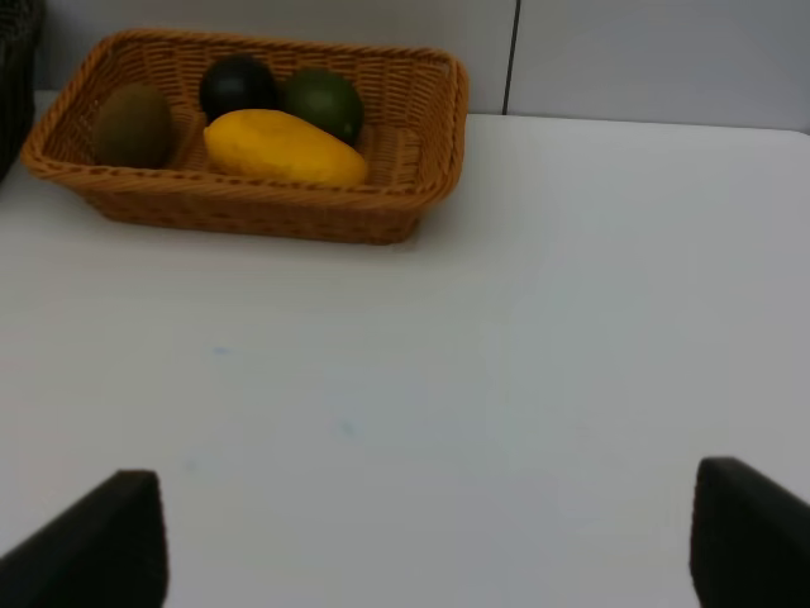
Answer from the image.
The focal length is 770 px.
Question: How far should you strafe to line up with the orange basket at <253, 210>?
Answer: Probably 9.6 centimeters left.

Question: Give me the range from the camera to the orange basket at <253, 210>.
Answer: Its depth is about 53.4 centimeters.

